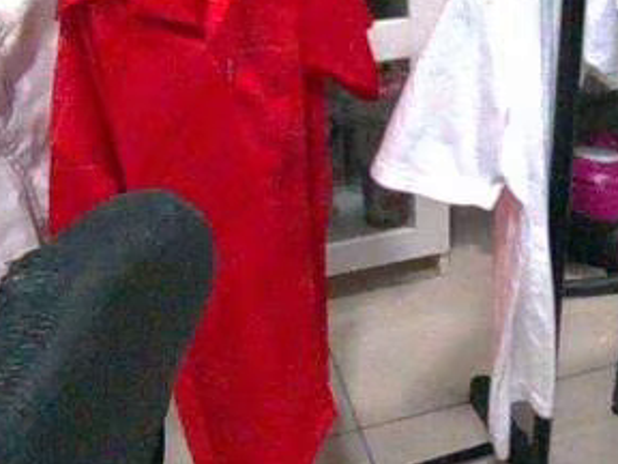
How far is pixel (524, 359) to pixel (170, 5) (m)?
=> 0.529 m
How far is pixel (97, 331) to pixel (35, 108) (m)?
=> 0.696 m
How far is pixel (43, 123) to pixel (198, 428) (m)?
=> 0.295 m
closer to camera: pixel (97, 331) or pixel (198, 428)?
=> pixel (97, 331)
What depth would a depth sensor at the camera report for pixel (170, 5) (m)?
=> 0.645 m
